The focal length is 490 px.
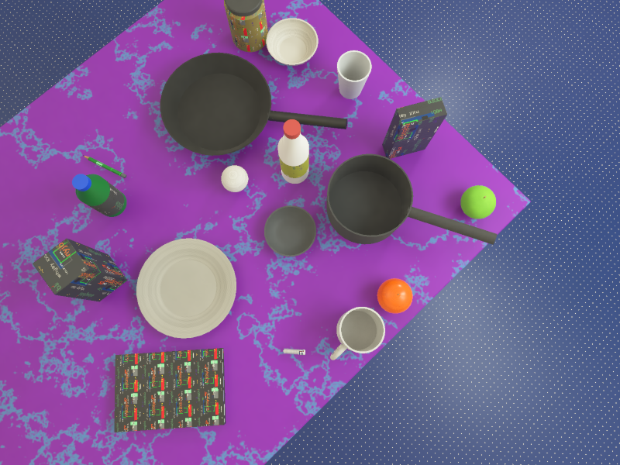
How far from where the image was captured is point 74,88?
111.3 centimetres

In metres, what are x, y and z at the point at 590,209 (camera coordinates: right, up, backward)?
(1.144, 0.093, -2.006)

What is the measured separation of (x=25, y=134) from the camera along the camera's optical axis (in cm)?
109.0

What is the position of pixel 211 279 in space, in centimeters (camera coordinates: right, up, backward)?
(-20.4, -9.8, -102.4)

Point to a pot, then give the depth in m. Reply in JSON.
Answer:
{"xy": [380, 202], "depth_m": 1.059}

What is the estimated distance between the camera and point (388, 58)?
2.137m

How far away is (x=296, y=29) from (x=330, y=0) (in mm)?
1212

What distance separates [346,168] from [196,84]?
39.8cm

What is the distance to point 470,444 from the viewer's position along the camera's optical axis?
1822 mm

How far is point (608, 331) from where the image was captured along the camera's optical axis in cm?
190.8

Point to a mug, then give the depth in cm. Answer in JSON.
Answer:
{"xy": [359, 331], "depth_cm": 100.4}

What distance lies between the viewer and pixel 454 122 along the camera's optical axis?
2.079 meters

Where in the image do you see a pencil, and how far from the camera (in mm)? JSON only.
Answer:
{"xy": [105, 167], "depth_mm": 1068}

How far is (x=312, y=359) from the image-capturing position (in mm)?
996

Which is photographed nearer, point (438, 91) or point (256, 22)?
point (256, 22)

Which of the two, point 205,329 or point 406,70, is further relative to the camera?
point 406,70

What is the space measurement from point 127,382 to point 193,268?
256mm

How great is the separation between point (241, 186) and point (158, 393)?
1.458 ft

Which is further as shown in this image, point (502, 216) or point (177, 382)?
point (502, 216)

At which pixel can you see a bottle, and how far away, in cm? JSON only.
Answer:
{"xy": [99, 194], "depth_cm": 94.3}

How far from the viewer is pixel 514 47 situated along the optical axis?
84.71 inches
